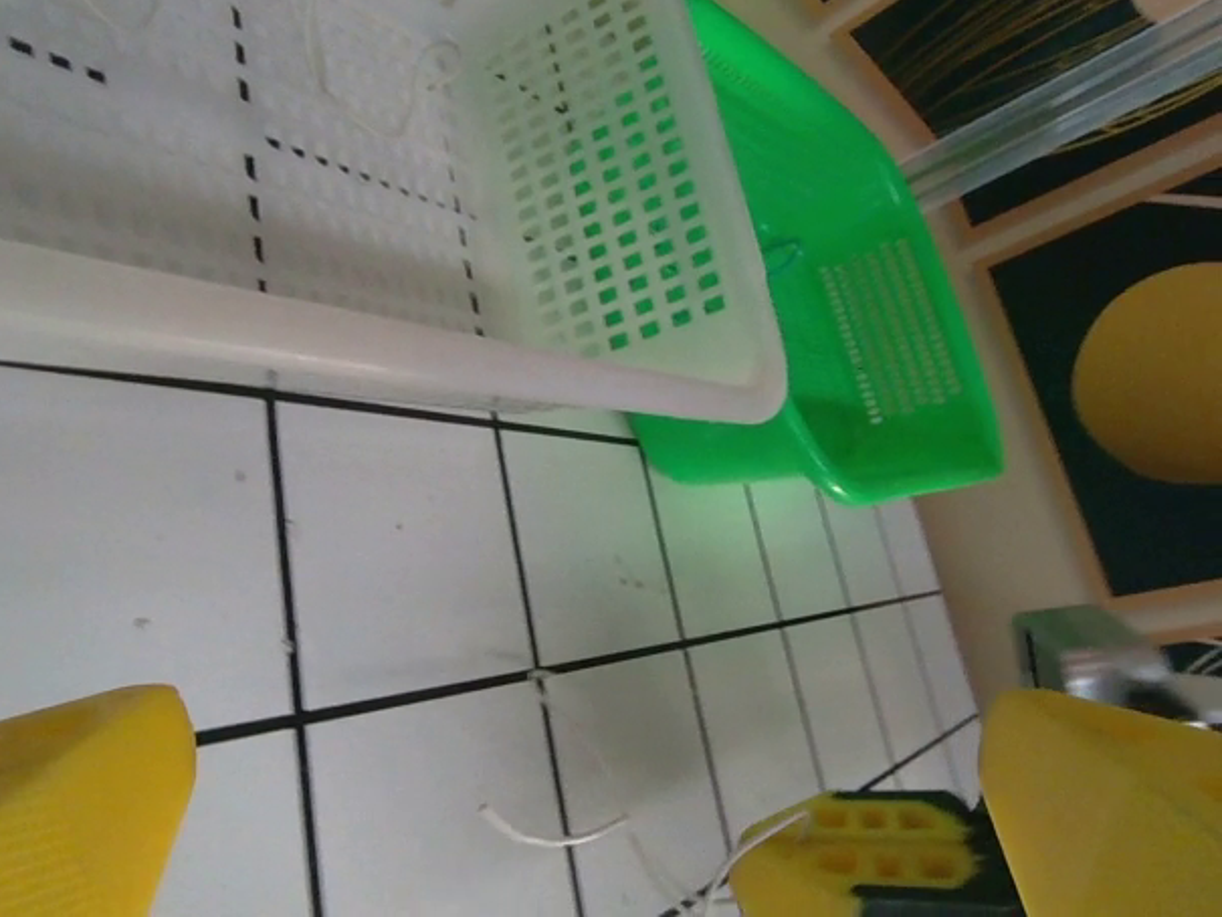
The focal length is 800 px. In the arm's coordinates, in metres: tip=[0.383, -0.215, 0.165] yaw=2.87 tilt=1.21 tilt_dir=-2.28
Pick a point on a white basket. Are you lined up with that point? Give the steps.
White basket: at (546, 245)
Going straight down, the gripper lands at: (80, 815)
Offset right in the picture ≈ 0.105 m
Offset up in the picture ≈ 0.233 m
Picture right, in the arm's axes = (cos(yaw), sin(yaw)) = (cos(2.87), sin(2.87)) = (-0.963, 0.268)
Picture up, in the arm's axes = (-sin(yaw), cos(yaw)) = (-0.268, -0.963)
Move = offset right × picture right + offset up × picture up = 0.105 × (-0.963, 0.268) + 0.233 × (-0.268, -0.963) = (-0.164, -0.196) m
Target = tip + move = (0.383, -0.215) + (-0.164, -0.196) = (0.219, -0.411) m
Distance to move = √((-0.164)² + (-0.196)²) = 0.256 m
Lined up (within 0.02 m)? 0.256 ≥ 0.02, so no
